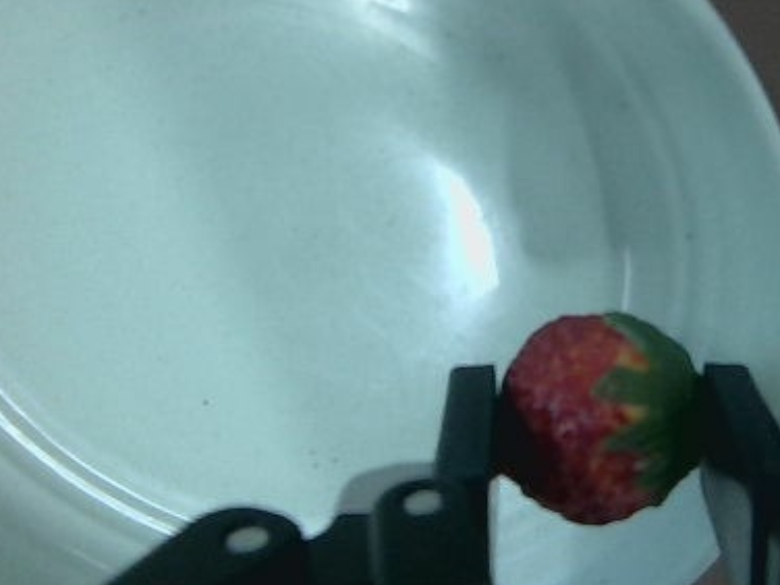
<question>If the image were cropped to keep only x >= width / 2, would the strawberry at pixel (596, 401) be cut out?
a) yes
b) no</question>
<answer>b) no</answer>
<question>If the camera pans left, will the strawberry at pixel (596, 401) drift toward the middle of the frame?
a) no
b) yes</question>
<answer>a) no</answer>
